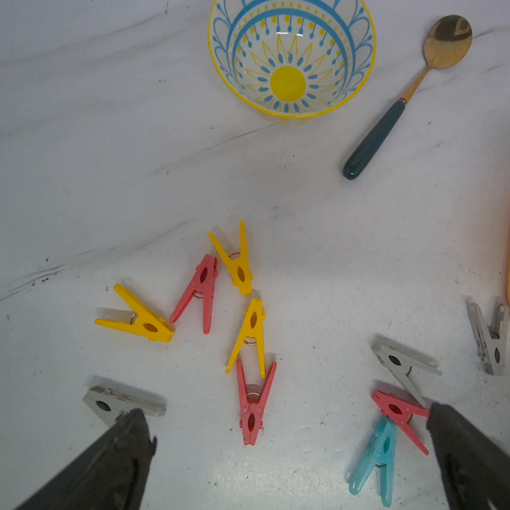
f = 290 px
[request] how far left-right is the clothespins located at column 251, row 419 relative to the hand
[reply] The left/right displacement of the clothespins located at column 251, row 419 relative to the tool tip is 2.1 cm to the left.
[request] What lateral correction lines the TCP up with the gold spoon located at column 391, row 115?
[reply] The left/right gap between the gripper fingers and the gold spoon located at column 391, row 115 measures 9.8 cm to the right.
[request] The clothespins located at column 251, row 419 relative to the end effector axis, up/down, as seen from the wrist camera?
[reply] From the hand camera's perspective, the clothespins located at column 251, row 419 are offset from the gripper centerline by 11.0 cm down.
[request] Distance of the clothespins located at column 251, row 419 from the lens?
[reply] In camera coordinates, the clothespins located at column 251, row 419 have a depth of 21.2 cm.
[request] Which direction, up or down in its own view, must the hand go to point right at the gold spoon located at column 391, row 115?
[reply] Per the wrist feed, pointing the jaws at the gold spoon located at column 391, row 115 needs a move up.
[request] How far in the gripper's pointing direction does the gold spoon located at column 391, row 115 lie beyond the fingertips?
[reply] The forward offset of the gold spoon located at column 391, row 115 from the gripper's fingertips along the approach axis is 21.2 cm.
